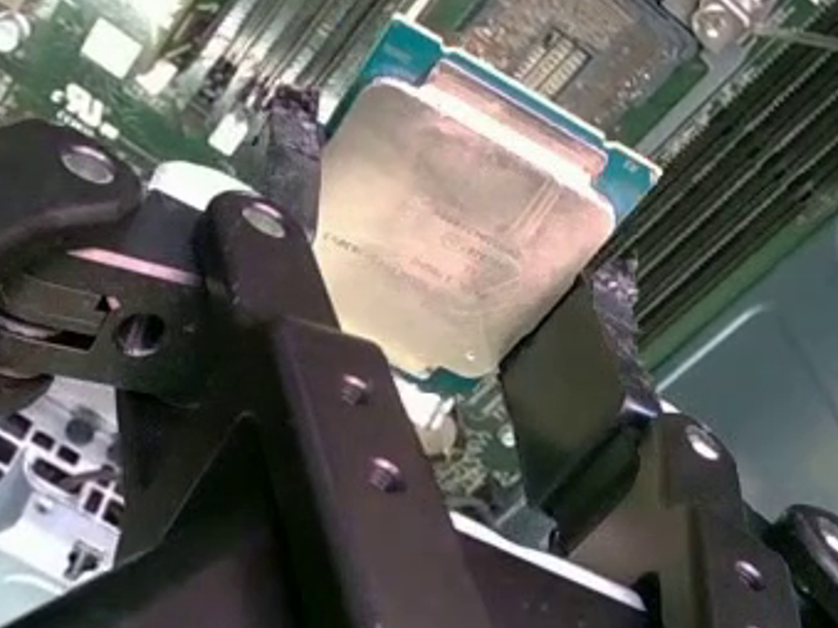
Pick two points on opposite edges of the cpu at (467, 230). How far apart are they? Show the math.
Real span ≈ 4.2 cm
Opposite edges: (325, 143), (561, 288)
Span in pixels = sqrt((561 - 325)^2 + (288 - 143)^2) = 277 px
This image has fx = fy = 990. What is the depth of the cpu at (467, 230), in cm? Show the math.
Distance = focal length * real span / span in pixels = 990 * 4.2 / 277 = 15.0 cm
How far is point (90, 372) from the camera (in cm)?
10.4
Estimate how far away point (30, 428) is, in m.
0.34
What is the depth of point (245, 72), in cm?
25.9
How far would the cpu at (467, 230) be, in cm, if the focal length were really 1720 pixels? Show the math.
Distance = focal length * real span / span in pixels = 1720 * 4.2 / 277 = 26.1 cm
